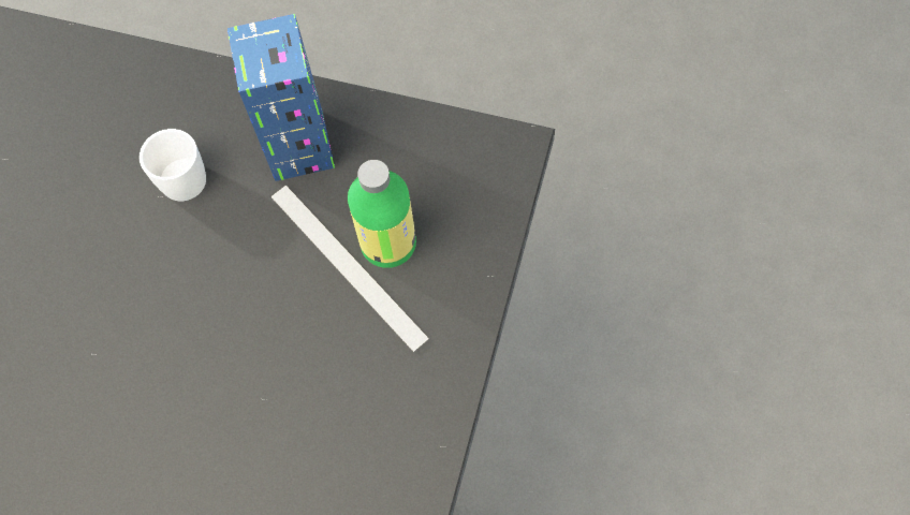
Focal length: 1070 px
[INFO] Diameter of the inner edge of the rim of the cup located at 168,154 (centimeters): 5.7
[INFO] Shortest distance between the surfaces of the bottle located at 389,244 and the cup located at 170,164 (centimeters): 18.7
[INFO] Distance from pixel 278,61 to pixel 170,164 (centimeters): 24.5
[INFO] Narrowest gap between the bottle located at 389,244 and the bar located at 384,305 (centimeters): 1.0
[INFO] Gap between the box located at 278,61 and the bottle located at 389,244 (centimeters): 8.1
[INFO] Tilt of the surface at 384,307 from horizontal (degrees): 1
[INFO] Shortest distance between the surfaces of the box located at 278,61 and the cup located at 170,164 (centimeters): 7.1
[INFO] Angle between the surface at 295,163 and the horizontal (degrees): 90
